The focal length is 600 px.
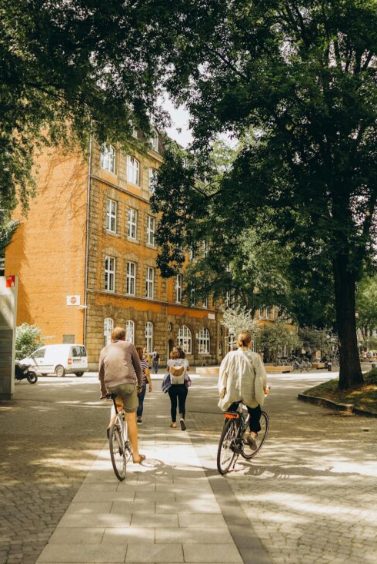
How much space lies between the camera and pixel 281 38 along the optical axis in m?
16.3

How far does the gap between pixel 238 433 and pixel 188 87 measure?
1105cm

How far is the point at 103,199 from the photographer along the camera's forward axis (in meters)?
36.8

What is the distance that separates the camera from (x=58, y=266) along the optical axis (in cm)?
3556

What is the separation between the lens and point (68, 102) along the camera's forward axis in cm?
1442

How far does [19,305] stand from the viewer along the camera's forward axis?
1449 inches

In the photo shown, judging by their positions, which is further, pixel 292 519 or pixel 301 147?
pixel 301 147

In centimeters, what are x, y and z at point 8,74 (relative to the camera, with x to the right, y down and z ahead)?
(-322, -373, 1089)

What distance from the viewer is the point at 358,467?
7.75 m

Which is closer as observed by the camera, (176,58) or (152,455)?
(152,455)

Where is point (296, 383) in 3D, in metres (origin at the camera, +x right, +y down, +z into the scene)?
(5.13, 4.80, 28.22)

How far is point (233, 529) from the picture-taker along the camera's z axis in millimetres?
4945

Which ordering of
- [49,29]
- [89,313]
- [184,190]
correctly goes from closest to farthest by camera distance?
[49,29] < [184,190] < [89,313]

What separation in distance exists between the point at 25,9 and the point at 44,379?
2014 cm

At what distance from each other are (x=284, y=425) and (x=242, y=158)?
294 inches

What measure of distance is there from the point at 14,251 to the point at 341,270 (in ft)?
79.4

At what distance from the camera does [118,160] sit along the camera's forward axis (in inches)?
1529

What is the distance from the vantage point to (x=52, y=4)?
11.7 meters

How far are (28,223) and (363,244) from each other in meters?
26.3

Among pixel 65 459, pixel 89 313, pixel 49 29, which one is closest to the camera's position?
pixel 65 459

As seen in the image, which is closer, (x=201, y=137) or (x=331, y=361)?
(x=201, y=137)

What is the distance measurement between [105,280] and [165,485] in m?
30.7

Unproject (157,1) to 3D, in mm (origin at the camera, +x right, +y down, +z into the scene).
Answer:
(-650, -5879, 12698)
